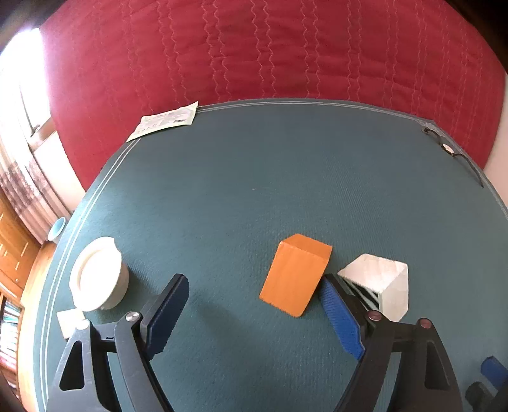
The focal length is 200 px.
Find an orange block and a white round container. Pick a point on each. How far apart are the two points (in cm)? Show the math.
Orange block: pixel (297, 279), depth ~ 10.5 cm
White round container: pixel (95, 279), depth ~ 10.9 cm
Offset across the image ~ 14.7 cm
Depth offset = 10.9 - 10.5 = 0.4 cm
Straight-line distance = sqrt(offset across the image**2 + depth offset**2) = sqrt(14.7**2 + 0.4**2) = 14.7 cm
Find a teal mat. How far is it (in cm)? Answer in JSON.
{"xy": [254, 190], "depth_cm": 17.9}
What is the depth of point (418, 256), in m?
0.119
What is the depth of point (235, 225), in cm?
15.6
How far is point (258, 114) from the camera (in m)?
0.296
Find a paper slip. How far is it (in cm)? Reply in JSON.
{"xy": [165, 122], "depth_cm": 31.3}
